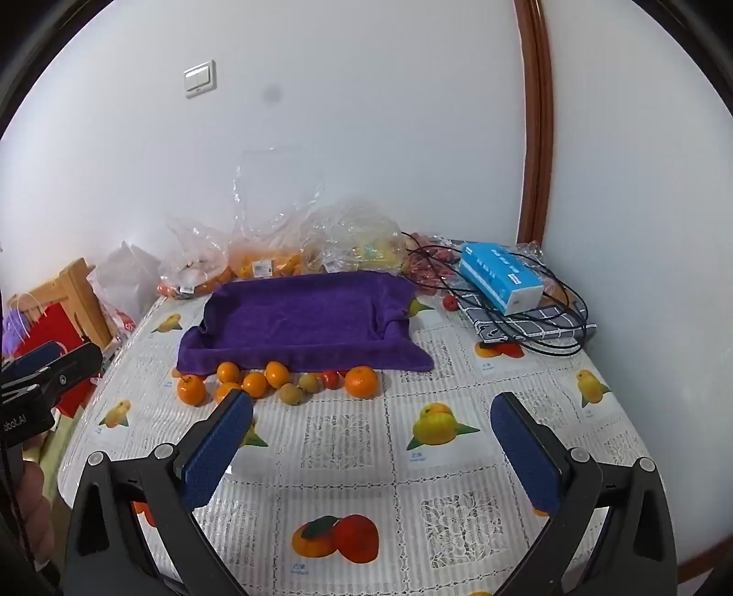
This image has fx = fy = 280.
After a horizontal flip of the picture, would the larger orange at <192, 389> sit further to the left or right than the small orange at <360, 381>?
right

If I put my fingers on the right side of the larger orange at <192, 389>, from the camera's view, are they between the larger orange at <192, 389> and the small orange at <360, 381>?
yes

